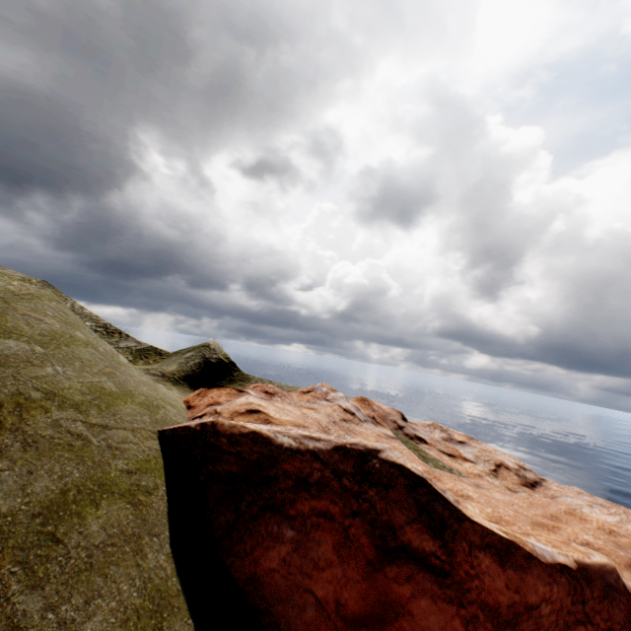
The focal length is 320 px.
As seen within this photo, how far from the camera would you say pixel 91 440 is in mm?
10891

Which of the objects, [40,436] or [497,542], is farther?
[497,542]

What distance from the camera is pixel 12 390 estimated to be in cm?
1024

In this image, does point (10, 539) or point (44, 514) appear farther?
point (44, 514)

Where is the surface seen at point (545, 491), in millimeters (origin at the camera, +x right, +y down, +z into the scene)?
(22096, 16891, 30281)

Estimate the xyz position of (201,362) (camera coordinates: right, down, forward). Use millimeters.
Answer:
(-11990, 4931, 33219)

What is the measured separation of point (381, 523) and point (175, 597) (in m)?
7.29

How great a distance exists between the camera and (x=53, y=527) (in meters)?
8.38

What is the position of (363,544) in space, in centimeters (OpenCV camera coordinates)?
(177, 849, 1169)

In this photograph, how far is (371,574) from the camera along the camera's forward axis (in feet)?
37.0

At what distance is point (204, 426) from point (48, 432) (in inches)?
205

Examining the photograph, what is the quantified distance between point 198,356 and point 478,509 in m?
28.0

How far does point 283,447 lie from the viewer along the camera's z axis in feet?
43.5

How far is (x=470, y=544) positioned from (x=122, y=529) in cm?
1187

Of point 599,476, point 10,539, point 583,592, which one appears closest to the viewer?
point 10,539

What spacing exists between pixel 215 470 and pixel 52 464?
5.40m

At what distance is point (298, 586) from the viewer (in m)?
10.8

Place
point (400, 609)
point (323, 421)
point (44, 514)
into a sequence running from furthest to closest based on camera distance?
point (323, 421)
point (400, 609)
point (44, 514)

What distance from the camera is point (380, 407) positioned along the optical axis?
31.0m

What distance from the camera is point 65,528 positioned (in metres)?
8.53

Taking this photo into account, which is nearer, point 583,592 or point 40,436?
point 40,436

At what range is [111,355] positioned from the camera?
16031mm

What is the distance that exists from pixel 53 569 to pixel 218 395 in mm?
10969
